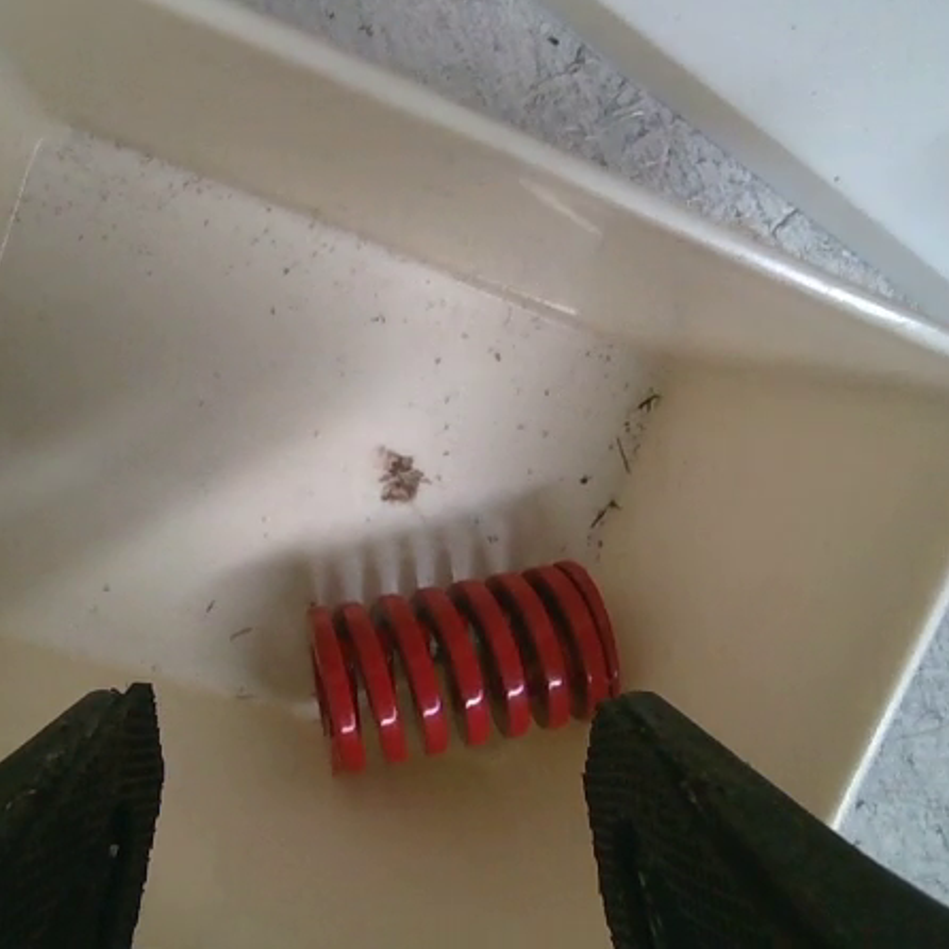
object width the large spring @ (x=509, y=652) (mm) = 28
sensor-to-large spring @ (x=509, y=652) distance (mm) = 140
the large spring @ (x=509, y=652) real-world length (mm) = 51
